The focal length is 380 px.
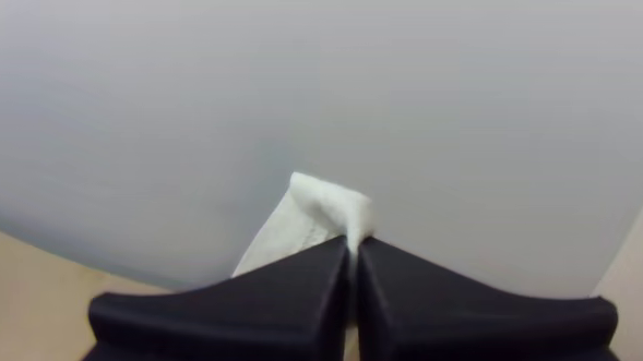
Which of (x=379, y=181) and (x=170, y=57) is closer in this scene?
(x=170, y=57)

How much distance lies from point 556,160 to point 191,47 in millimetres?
484

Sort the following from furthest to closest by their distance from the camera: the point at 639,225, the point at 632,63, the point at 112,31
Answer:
the point at 639,225 → the point at 632,63 → the point at 112,31

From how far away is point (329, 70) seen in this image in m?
0.376

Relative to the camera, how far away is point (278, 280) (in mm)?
65

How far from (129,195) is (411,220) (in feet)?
1.200

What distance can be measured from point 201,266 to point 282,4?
0.354 metres

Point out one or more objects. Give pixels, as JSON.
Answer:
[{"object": "shirt", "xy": [311, 213]}]

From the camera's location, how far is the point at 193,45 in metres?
0.354

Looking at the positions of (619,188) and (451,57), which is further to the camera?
(619,188)

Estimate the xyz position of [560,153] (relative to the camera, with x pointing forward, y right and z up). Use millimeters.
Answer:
(442, 329, 32)

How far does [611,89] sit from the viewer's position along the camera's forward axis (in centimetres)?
39.7

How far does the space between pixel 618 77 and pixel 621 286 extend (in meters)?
0.540

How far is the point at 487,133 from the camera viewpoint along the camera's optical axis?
421 mm

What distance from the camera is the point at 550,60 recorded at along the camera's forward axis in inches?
14.81

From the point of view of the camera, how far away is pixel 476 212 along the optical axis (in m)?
0.480

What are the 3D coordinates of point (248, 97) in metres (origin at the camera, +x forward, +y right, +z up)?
(0.386, -0.078, 0.087)

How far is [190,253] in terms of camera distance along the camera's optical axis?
19.01 inches
